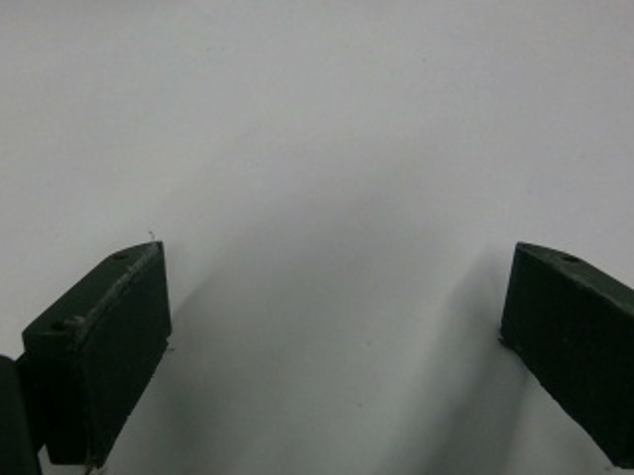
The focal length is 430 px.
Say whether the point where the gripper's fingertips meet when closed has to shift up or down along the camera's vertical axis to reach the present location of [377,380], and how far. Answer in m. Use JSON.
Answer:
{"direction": "down", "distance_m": 0.027}

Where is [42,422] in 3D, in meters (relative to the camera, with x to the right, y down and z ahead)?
(-0.042, 0.028, 0.063)

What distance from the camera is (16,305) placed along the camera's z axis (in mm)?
96

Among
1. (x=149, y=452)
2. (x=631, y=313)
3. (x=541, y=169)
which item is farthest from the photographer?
(x=541, y=169)

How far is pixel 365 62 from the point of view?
5.98 inches

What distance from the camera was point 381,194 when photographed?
0.419ft

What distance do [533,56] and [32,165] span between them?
17.3 centimetres

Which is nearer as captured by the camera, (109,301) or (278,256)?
(109,301)

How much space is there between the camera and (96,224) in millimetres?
120

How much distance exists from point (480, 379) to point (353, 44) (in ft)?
0.39

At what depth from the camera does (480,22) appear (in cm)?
16.1

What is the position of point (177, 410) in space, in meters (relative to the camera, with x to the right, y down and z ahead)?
(-0.029, 0.036, 0.088)

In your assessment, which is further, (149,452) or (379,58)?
(379,58)

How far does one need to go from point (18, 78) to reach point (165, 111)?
0.06m

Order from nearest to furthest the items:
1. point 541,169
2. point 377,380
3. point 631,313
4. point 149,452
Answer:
1. point 631,313
2. point 149,452
3. point 377,380
4. point 541,169

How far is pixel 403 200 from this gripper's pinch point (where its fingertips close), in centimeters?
3.0

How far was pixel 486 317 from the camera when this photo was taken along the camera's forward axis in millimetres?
106

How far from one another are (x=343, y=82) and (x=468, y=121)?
1.71 inches

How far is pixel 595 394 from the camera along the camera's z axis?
68 millimetres

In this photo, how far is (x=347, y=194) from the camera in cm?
12.8

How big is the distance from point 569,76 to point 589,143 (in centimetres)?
2.9

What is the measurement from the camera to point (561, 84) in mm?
149

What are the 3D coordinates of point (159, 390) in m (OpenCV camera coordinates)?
(-0.033, 0.032, 0.089)

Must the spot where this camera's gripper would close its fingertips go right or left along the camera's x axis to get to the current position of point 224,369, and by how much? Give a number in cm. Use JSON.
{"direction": "left", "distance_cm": 2.8}

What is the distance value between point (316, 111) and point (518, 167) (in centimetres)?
6.5

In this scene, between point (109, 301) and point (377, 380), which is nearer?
point (109, 301)

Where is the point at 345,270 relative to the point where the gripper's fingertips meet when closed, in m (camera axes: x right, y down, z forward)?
(0.003, 0.001, 0.003)
